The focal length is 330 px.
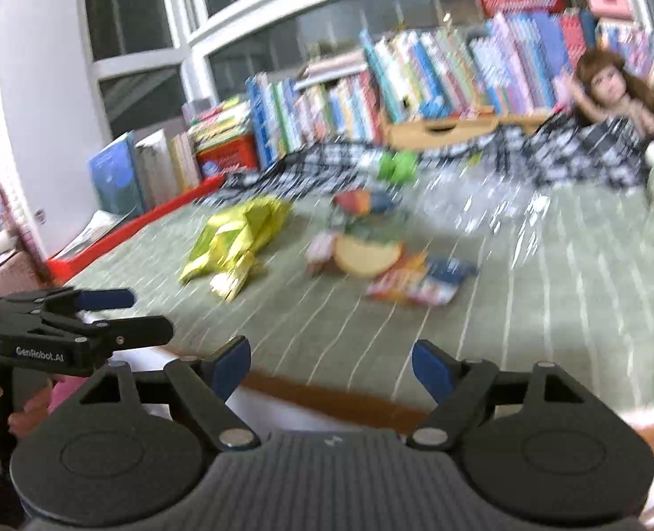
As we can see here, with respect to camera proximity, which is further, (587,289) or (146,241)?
(146,241)

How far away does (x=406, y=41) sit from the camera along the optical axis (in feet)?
2.034

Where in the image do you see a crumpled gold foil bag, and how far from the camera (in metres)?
(236, 241), 0.383 metres

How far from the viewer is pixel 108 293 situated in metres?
0.247

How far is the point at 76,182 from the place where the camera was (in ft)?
2.383

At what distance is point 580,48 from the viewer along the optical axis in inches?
16.01

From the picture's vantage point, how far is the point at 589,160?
0.402 m

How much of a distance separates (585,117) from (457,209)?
1.362 feet

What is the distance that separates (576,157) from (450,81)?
0.338m

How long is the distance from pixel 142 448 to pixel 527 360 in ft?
0.642

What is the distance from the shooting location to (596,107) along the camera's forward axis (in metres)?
0.383

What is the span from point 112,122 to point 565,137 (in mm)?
1215

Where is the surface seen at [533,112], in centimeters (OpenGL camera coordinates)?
(42.4, 31.7, -53.4)

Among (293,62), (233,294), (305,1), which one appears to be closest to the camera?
(233,294)

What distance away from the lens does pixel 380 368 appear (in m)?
0.197

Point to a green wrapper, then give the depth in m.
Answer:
(399, 164), 0.380 m

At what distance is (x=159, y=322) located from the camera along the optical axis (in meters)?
0.189

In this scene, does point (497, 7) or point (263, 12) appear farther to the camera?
point (263, 12)

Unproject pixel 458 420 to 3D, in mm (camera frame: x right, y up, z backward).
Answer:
(28, -33, -61)
